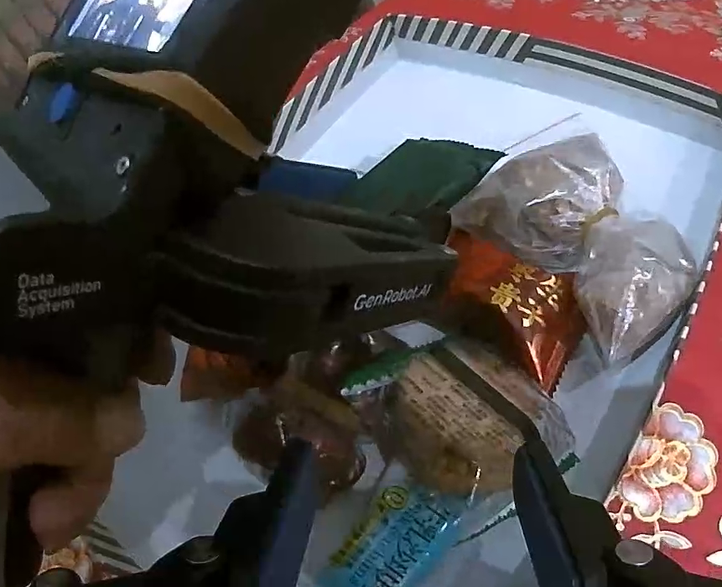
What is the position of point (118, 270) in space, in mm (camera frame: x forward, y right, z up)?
(73, -37, 4)

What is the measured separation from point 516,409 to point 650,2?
13.48 inches

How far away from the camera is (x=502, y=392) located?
16.3 centimetres

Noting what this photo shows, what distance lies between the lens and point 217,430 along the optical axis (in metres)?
0.222

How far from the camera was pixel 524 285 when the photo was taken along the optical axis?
0.180 meters

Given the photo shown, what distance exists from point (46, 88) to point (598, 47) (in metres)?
0.316

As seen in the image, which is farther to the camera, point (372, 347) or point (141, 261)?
point (372, 347)

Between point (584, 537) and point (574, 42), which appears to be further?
point (574, 42)

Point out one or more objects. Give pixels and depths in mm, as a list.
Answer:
- light blue wrapper (396, 556): 150 mm
- brown biscuit pack (463, 422): 153 mm

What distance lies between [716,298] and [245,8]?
0.209 meters

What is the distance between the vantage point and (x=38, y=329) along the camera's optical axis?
65 mm

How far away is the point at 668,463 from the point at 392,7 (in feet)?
1.225

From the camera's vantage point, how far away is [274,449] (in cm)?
16.8

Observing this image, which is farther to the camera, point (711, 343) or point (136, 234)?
point (711, 343)

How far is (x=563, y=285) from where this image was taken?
0.180 metres

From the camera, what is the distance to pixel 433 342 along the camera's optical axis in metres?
0.182

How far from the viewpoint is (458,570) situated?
0.536ft

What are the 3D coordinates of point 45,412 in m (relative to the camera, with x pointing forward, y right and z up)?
(0.071, -0.052, -0.018)
